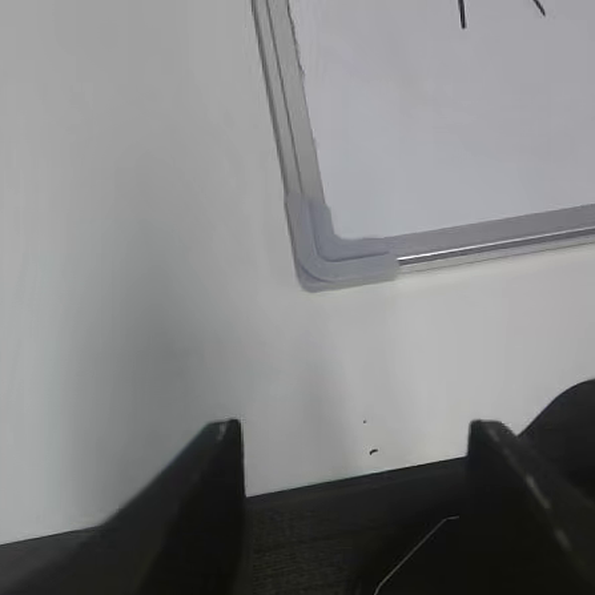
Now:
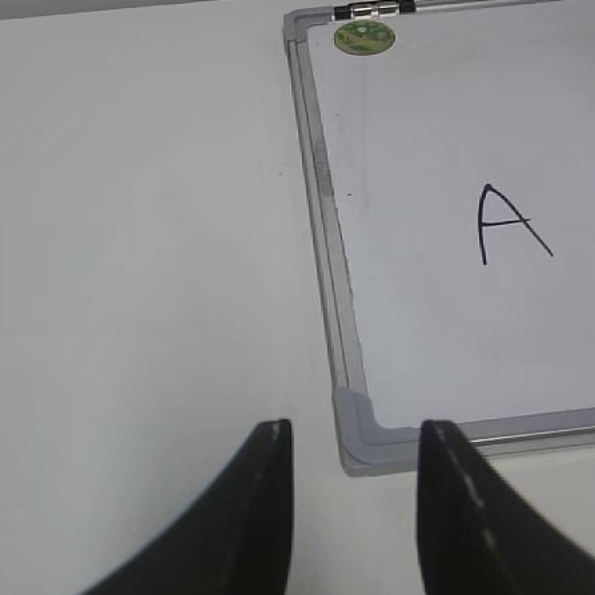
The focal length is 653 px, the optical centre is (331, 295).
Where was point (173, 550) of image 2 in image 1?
on the gripper
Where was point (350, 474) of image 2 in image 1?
[309, 290]
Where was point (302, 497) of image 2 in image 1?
[257, 318]
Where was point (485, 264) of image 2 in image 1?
[463, 28]
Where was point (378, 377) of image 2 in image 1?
[336, 180]
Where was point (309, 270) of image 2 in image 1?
[249, 41]
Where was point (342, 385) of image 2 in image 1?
[296, 192]
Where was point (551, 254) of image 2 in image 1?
[544, 13]
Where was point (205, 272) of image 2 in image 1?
[118, 45]
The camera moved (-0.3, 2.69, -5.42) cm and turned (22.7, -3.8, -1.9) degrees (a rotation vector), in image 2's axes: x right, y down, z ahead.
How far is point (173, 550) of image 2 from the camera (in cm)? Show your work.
Match in image 1: it moves with the camera, so can't triangulate
Depth ≈ 7.7 cm
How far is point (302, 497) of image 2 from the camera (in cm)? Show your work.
Match in image 1: (257, 318)
Lens distortion: small
Corrected for the turn = (257, 318) rotated by (-22.7, 3.8, 1.9) degrees = (291, 593)
Disparity in y = 593 - 497 = 96 px
Pixels from centre = 593 - 295 = 298 px
Depth = (focal length * move down - pixels from centre * move ahead) / disparity = (653 * 2.69 - 298 * (-5.42)) / 96 = (1756.57 - (-1615.16)) / 96 = 3371.73 / 96 = 35.1 cm
